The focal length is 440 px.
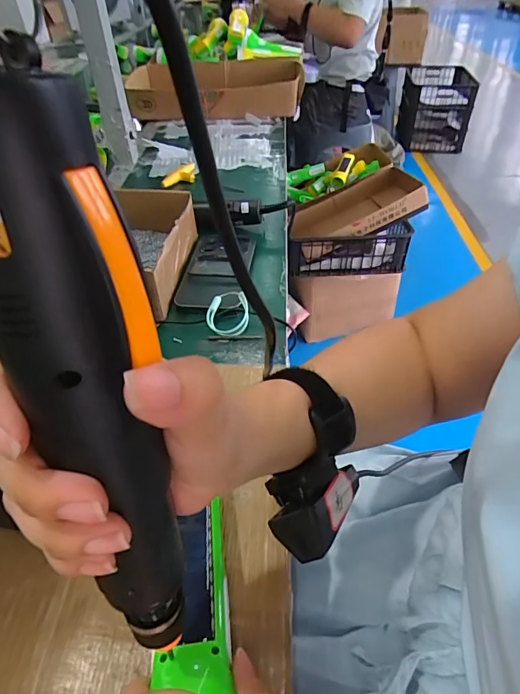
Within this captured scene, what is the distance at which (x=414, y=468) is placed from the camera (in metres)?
0.436

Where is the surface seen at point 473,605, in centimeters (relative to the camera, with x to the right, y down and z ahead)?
(9.2, 11.1, 19.0)

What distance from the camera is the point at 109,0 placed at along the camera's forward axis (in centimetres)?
193.4

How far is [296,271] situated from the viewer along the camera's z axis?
1.306m

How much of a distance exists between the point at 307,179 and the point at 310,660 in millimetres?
1502

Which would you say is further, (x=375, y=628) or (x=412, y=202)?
(x=412, y=202)

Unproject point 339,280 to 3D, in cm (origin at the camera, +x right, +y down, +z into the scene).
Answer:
(24.3, -20.3, 135.0)

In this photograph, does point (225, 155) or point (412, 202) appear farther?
point (412, 202)

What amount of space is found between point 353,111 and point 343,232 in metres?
0.696

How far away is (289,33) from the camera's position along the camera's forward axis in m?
1.542

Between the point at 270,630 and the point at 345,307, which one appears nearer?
the point at 270,630

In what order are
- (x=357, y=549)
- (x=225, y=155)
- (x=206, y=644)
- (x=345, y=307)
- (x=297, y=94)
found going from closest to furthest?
(x=206, y=644)
(x=357, y=549)
(x=225, y=155)
(x=297, y=94)
(x=345, y=307)

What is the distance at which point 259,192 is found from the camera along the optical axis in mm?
757

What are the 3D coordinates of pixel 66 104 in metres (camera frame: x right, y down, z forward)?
(-0.048, -0.060, 0.109)

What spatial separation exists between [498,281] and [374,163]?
134.5cm

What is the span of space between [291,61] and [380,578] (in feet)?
3.943

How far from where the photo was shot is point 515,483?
182 millimetres

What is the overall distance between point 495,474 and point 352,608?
210 mm

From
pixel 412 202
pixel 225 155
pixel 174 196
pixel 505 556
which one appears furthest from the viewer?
pixel 412 202

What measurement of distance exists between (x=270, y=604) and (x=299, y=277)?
1.097m

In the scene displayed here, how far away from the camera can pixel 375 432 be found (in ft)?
1.010

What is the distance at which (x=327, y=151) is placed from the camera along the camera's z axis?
1832mm

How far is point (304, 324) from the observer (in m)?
1.462
